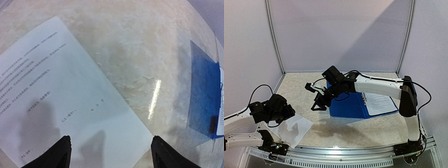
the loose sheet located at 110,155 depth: 17.4 cm.
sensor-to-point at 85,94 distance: 17.3 cm.
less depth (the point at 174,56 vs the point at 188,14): The point at 174,56.
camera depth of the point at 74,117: 16.3 cm.
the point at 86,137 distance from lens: 16.6 cm.
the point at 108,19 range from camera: 20.3 cm.
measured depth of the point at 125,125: 19.0 cm.
